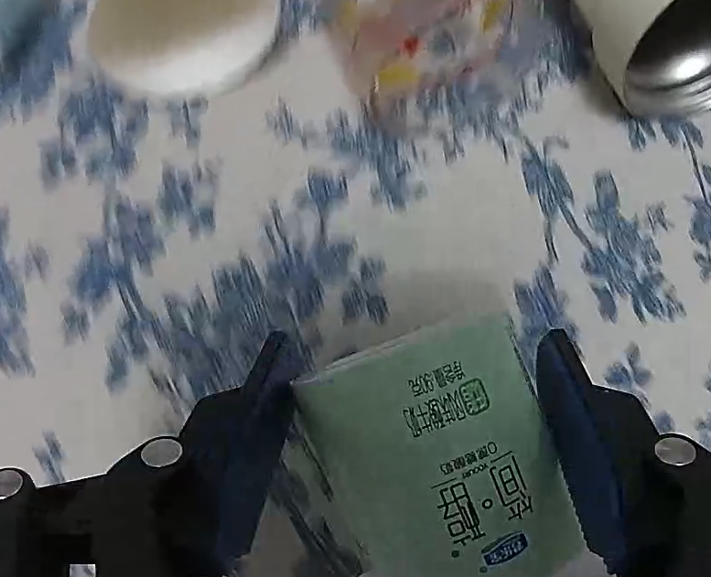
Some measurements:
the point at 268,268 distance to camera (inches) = 7.2
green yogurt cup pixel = 458,486
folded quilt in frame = False.
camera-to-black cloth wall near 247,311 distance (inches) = Not in the image.
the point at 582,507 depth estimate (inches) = 3.3
